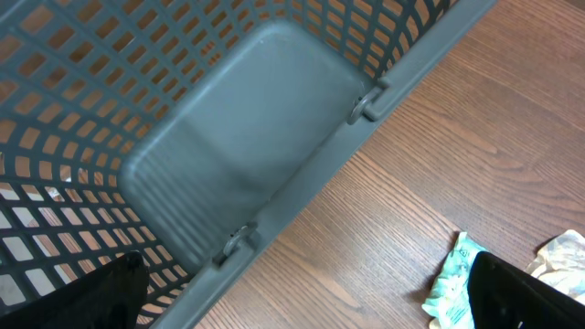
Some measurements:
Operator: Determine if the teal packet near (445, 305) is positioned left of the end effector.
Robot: no
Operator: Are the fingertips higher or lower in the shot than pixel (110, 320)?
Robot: higher
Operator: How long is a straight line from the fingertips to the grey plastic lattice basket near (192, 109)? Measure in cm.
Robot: 40.3
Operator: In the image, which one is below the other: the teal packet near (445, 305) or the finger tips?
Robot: the teal packet near (445, 305)
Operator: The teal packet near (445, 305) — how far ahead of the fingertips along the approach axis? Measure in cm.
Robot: 16.6
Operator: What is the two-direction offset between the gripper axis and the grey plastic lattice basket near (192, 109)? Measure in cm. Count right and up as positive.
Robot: (-15.4, -4.9)
